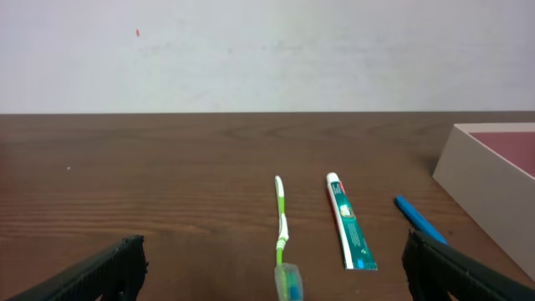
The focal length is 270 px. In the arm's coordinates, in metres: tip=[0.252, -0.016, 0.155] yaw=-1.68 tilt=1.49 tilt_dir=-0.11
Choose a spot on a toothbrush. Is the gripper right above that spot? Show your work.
Toothbrush: at (281, 221)
Going straight down, the gripper lands: below the image
Error right in the image ~ 0.022 m
Error up in the image ~ 0.173 m
Image right, in the arm's axes = (cos(yaw), sin(yaw)) = (cos(-1.68), sin(-1.68)) = (-0.109, -0.994)
Image up, in the arm's axes = (-sin(yaw), cos(yaw)) = (0.994, -0.109)
Move = error right * image right + error up * image up = 0.022 * (-0.109, -0.994) + 0.173 * (0.994, -0.109) = (0.170, -0.041) m
New position = tip + move = (0.252, -0.016) + (0.170, -0.041) = (0.422, -0.057) m
Distance to move = sqrt(0.170**2 + (-0.041)**2) = 0.175 m
Lined up (within 0.02 m)? 0.175 >= 0.02, so no
